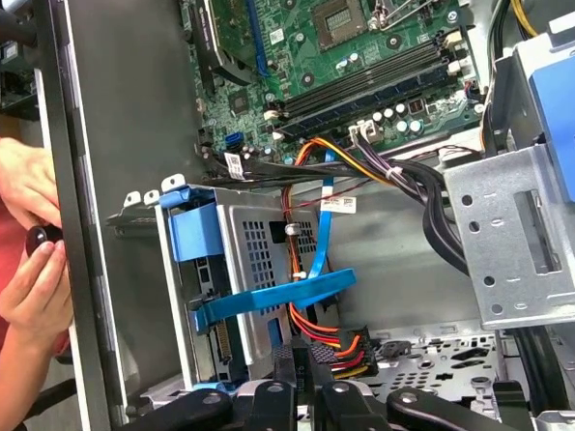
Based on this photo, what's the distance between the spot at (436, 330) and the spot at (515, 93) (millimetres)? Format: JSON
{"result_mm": 196}
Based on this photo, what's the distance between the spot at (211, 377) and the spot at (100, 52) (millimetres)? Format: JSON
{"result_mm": 236}
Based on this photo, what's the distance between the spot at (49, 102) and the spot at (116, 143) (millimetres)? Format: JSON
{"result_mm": 47}
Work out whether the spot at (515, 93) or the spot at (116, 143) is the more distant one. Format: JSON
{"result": "spot at (116, 143)"}
